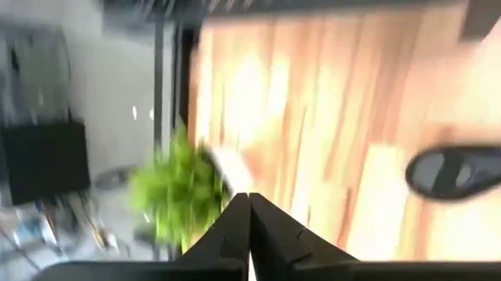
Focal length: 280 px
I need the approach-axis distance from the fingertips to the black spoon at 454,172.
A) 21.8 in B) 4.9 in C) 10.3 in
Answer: B
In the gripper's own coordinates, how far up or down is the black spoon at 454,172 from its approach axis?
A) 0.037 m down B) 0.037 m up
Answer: A
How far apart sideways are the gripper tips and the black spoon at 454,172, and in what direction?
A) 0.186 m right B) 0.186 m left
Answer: A
